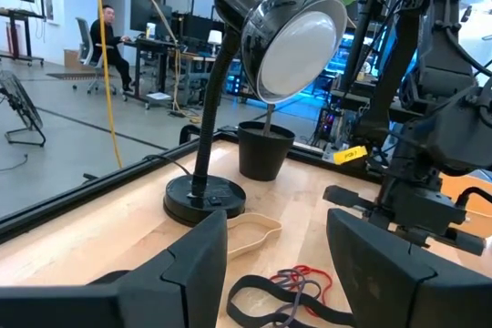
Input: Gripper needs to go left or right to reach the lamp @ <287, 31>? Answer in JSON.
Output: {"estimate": "right"}
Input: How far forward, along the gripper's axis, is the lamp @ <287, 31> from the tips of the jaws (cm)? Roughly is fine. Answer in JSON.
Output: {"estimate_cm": 21}
